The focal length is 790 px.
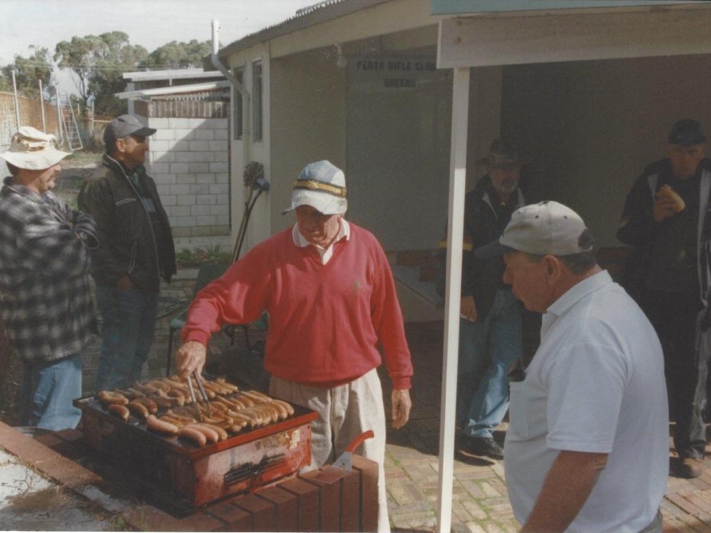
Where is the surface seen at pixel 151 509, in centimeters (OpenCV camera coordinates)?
(-67, 80, 263)

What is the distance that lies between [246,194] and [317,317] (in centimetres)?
697

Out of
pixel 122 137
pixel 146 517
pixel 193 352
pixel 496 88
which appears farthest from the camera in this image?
pixel 496 88

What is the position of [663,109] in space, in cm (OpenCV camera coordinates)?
(291, -149, 745)

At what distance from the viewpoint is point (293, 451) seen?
2.96 metres

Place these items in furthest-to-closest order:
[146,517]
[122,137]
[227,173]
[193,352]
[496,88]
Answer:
[227,173] > [496,88] > [122,137] > [193,352] > [146,517]

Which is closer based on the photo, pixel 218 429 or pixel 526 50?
pixel 218 429

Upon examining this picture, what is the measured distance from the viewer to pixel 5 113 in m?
12.6

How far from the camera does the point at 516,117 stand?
735cm

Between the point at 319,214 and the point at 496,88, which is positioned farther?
the point at 496,88

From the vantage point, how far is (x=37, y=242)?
4009mm

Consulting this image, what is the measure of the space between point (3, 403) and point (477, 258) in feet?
12.3

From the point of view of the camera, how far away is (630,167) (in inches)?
300

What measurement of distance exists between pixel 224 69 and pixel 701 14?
7823 mm

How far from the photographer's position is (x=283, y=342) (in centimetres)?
346

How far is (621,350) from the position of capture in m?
2.03

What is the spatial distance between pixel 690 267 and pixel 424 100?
3.48 meters

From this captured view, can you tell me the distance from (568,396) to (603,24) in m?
1.88

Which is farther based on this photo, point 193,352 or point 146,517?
point 193,352

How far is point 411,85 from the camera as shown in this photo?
24.4ft

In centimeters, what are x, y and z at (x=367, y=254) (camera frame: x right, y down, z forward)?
(5, -5, 352)

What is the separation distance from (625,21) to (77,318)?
307 centimetres

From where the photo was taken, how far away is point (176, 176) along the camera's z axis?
13477 mm
